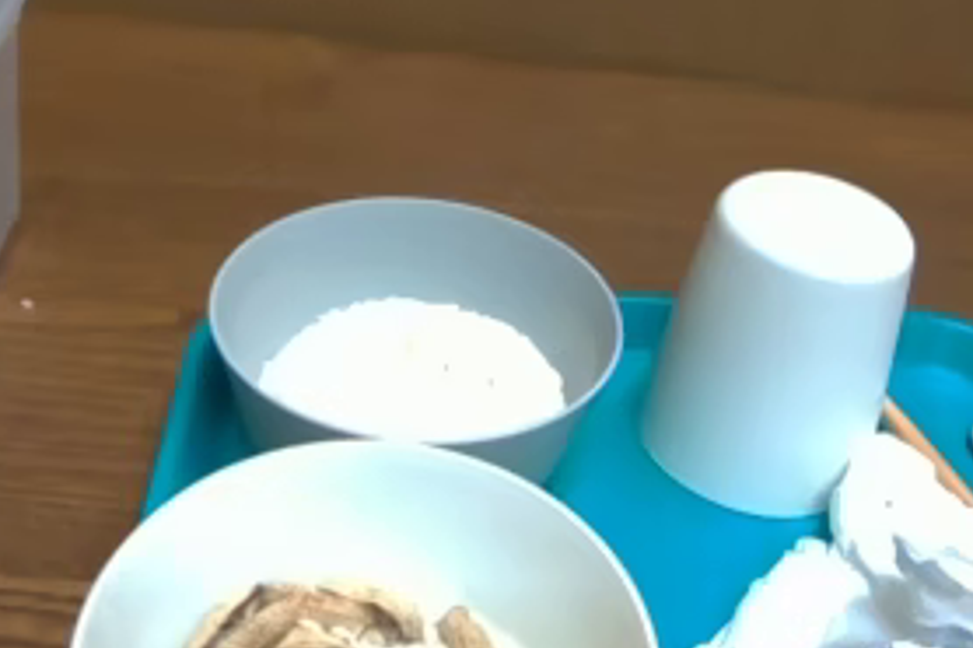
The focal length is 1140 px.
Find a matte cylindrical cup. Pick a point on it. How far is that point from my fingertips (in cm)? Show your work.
Where the fingertips would meet: at (448, 642), depth ≈ 9.5 cm
Matte cylindrical cup: at (761, 411), depth ≈ 32.4 cm
Forward = object depth − fingertip depth = 32.4 − 9.5 = 22.9 cm
Right of the fingertips ≈ 8.7 cm
Down from the fingertips ≈ 1.5 cm
Straight-line distance = √(forward² + right² + down²) = √(22.9² + 8.7² + 1.5²) = 24.5 cm
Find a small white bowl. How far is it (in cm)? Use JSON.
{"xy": [404, 516], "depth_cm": 28.2}
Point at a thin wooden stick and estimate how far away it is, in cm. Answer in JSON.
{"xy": [894, 415], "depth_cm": 36.1}
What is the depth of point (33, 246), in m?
0.420
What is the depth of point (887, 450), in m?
0.334
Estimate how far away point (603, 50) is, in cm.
61.1
